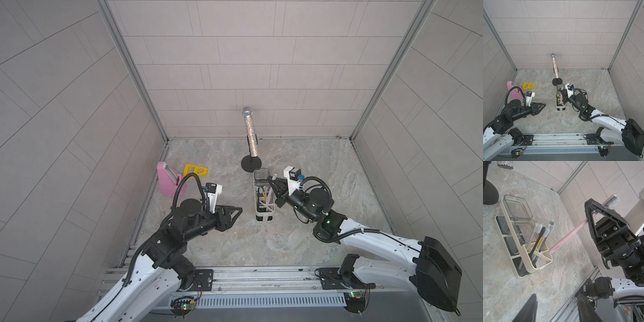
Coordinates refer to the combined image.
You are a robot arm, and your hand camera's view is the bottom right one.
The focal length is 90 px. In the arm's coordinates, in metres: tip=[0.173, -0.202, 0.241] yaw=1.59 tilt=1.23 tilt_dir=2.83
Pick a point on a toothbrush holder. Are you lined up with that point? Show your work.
Toothbrush holder: pixel (528, 261)
Spot straight below the gripper: (497, 308)
Gap right in the picture ≈ 0.016 m
Gap up in the picture ≈ 0.094 m
Picture right, in the arm's axes = (cos(yaw), sin(yaw)) = (cos(1.59), sin(1.59)) = (-0.019, 1.000)
Picture up, in the arm's axes = (-sin(yaw), cos(yaw)) = (-1.000, -0.019)
Move = gap right × picture right + gap up × picture up = 0.016 × (-0.019, 1.000) + 0.094 × (-1.000, -0.019) = (-0.094, 0.014) m
Target = tip + move = (0.173, -0.202) + (-0.094, 0.014) = (0.079, -0.188) m
Length of the move = √((-0.094)² + 0.014²) = 0.095 m
Lined up (within 0.02 m)? 0.095 ≥ 0.02, so no
